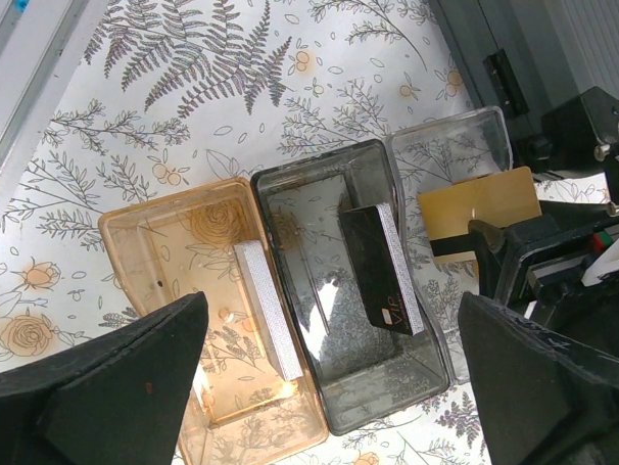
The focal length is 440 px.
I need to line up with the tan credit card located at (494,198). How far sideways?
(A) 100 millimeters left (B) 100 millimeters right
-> B
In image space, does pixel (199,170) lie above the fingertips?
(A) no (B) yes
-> B
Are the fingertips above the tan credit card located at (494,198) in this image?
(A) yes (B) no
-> B
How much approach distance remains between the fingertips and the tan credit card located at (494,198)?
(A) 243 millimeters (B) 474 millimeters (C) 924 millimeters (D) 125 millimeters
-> D
